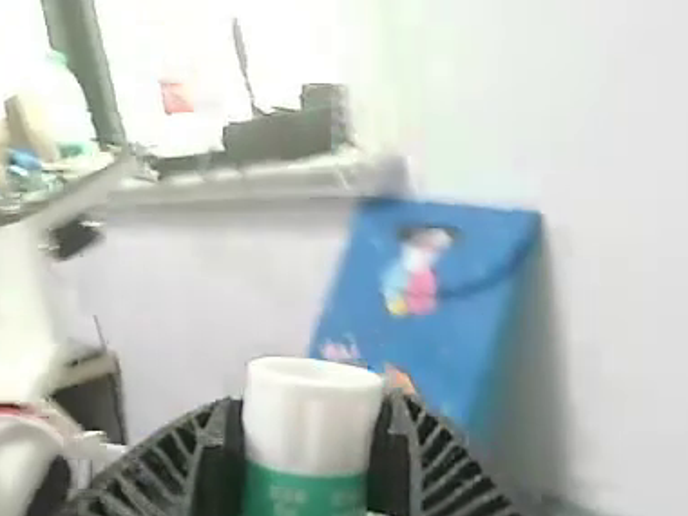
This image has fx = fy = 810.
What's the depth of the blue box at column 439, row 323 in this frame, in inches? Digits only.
24

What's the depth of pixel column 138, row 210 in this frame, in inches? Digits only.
44

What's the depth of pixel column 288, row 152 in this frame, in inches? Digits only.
32

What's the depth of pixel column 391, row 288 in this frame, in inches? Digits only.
26

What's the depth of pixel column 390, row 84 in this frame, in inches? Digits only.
27

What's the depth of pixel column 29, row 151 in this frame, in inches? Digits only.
55

